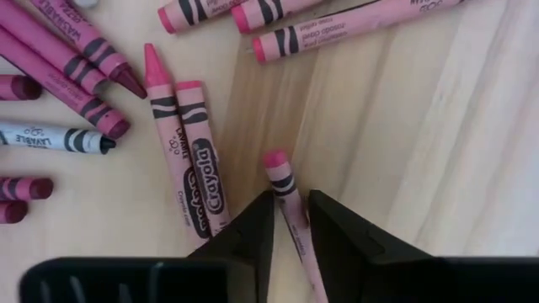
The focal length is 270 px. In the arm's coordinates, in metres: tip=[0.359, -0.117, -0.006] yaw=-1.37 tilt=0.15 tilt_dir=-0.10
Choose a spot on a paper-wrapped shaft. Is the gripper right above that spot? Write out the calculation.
Paper-wrapped shaft: pixel (290, 209)
Going straight down, the gripper lands at: (295, 200)
Error right in the picture: about -0.002 m
Error up in the picture: about -0.002 m
Picture right, in the arm's axes = (cos(yaw), sin(yaw)) = (cos(-1.37), sin(-1.37)) = (0.199, -0.980)
Picture up, in the arm's axes = (-sin(yaw), cos(yaw)) = (0.980, 0.199)
Move = error right * picture right + error up * picture up = -0.002 * (0.199, -0.980) + (-0.002) * (0.980, 0.199) = (-0.002, 0.002) m
Target = tip + move = (0.359, -0.117) + (-0.002, 0.002) = (0.357, -0.115) m
Distance to move = sqrt((-0.002)^2 + 0.002^2) = 0.003 m
Lined up (within 0.02 m)? 0.003 < 0.02, so yes
